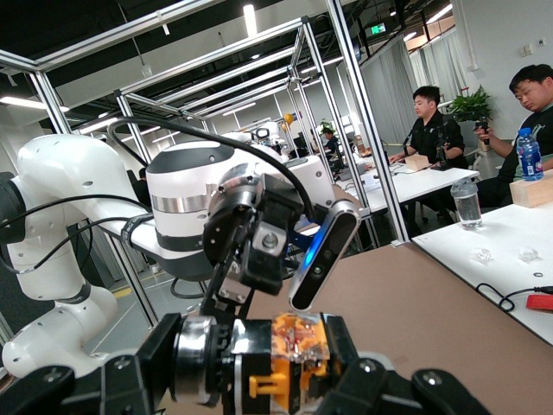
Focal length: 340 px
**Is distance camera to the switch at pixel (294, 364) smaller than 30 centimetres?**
Yes

